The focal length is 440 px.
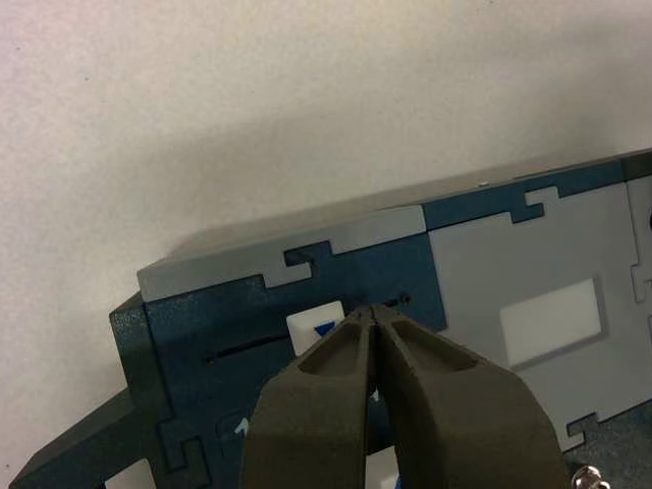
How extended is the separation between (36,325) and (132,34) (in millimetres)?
145

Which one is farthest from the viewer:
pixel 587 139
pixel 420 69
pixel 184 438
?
pixel 587 139

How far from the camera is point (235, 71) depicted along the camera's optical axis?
0.227m

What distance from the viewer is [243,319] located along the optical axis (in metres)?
0.144

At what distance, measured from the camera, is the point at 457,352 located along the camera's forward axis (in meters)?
0.096

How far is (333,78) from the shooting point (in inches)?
9.43

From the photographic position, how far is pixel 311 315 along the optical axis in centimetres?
14.8

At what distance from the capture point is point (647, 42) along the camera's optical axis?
295 millimetres

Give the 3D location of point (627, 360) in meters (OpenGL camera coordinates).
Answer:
(0.132, -0.051, -0.187)

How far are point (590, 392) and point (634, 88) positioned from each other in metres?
0.226

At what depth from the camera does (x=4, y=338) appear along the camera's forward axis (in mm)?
203

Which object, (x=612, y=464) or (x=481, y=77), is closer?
(x=612, y=464)

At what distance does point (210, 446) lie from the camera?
0.142 m

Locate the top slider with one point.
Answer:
(312,324)

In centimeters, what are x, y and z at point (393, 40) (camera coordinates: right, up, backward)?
(3.9, 11.6, -24.8)

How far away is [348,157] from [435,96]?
0.066 m

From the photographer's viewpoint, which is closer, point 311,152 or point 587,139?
point 311,152

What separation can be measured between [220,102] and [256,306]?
0.412 ft
